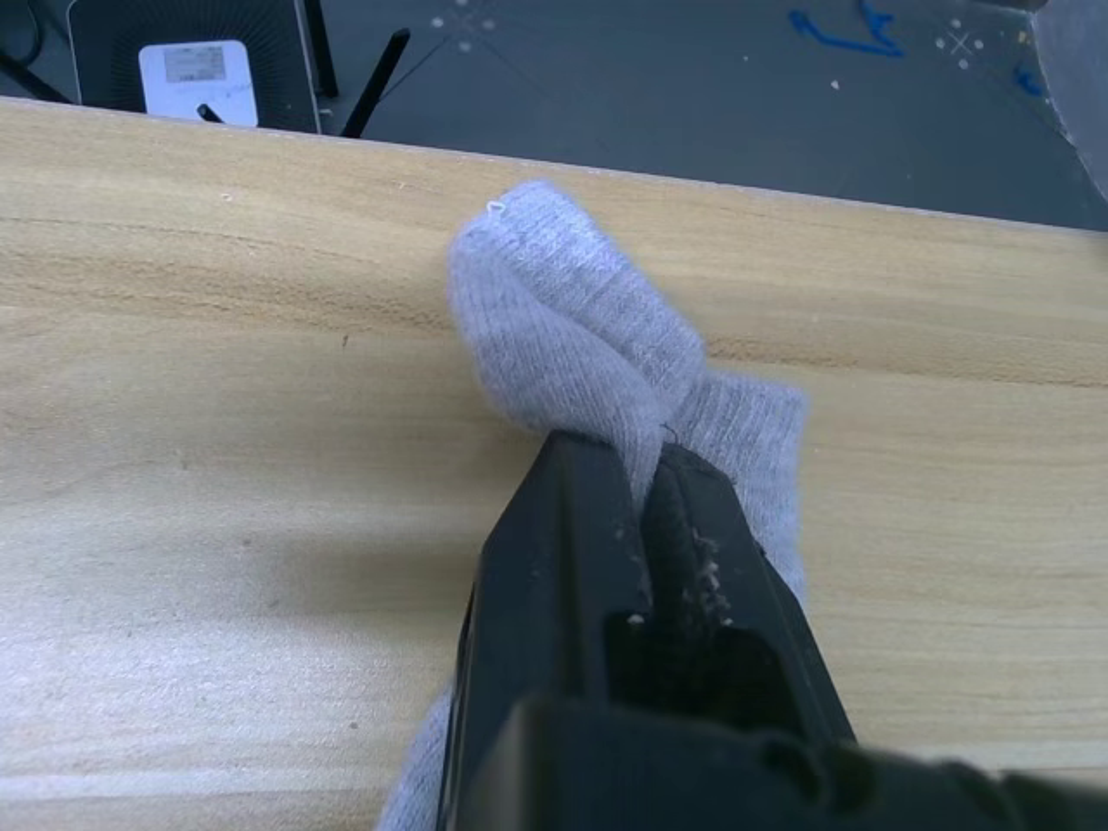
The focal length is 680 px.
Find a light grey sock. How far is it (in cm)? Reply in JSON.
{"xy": [537, 234], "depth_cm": 10.3}
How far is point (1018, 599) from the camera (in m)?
0.13
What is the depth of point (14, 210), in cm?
10.7
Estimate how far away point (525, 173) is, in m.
0.12
